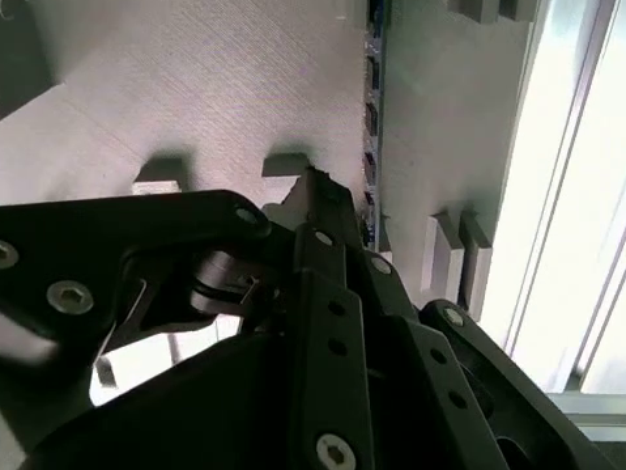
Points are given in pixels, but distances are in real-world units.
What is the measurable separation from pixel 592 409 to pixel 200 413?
0.268 meters

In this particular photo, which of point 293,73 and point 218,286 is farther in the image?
point 293,73

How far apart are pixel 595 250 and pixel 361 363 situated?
6.90 inches

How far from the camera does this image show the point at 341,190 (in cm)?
16.1

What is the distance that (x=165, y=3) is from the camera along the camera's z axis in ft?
0.538

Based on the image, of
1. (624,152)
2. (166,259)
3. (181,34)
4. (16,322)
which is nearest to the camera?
(16,322)

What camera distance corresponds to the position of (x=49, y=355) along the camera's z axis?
0.224ft

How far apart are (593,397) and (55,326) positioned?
0.912 ft

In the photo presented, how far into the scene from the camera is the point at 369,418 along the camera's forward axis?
0.076 metres

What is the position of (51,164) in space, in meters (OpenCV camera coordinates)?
(-0.100, -0.027, 0.193)

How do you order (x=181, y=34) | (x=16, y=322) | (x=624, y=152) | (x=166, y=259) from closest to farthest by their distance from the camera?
(x=16, y=322) < (x=166, y=259) < (x=181, y=34) < (x=624, y=152)

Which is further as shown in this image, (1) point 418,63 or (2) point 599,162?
(2) point 599,162

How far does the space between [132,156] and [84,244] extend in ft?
0.378

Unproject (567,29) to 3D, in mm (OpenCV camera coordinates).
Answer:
(85, -68, 176)

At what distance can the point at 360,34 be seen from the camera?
0.171 metres

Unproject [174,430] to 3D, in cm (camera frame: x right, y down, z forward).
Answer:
(-1.8, 2.5, 6.6)

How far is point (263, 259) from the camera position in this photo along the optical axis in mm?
114

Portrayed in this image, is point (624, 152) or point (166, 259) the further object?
point (624, 152)

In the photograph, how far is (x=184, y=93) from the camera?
179mm

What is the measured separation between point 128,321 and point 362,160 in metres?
0.115

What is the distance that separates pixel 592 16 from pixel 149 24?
0.477 feet

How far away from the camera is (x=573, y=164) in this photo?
0.201 metres

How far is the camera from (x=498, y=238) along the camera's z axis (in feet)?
0.717
